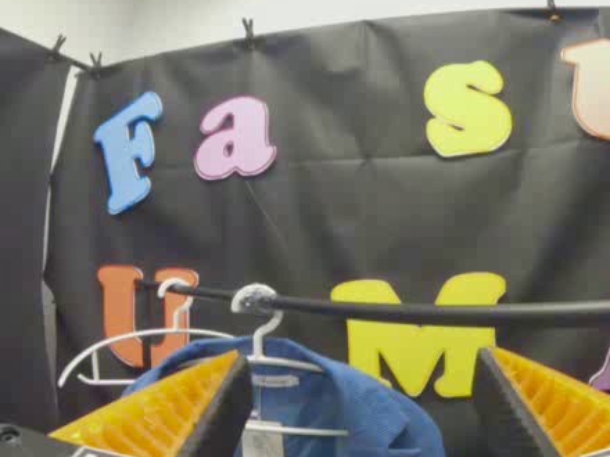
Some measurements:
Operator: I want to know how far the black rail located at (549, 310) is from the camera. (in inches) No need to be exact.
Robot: 9 inches.
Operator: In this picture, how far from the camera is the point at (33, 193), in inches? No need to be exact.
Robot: 39 inches.
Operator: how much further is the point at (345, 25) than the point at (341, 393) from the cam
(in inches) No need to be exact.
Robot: 24 inches.
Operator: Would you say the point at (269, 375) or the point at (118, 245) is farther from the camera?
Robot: The point at (118, 245).
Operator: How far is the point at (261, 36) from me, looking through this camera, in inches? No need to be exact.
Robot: 43 inches.
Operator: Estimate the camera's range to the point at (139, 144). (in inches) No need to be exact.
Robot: 43 inches.
